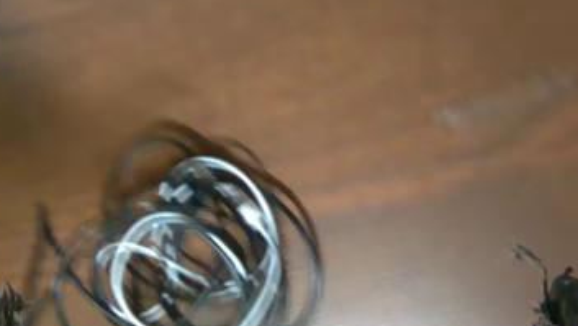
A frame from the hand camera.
Q: How far is the point at column 408, row 131 from me, looking through this camera (centimetres)? Leave out the unit.
A: 34.8
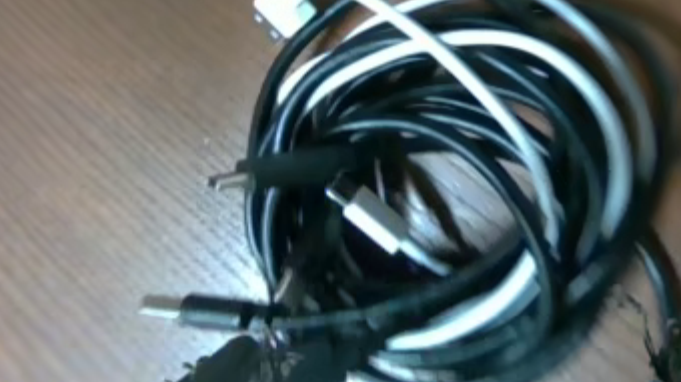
Q: How far is the point at column 571, row 231 from me, looking through this camera (centimetres)? Leave out the unit.
A: 14.2
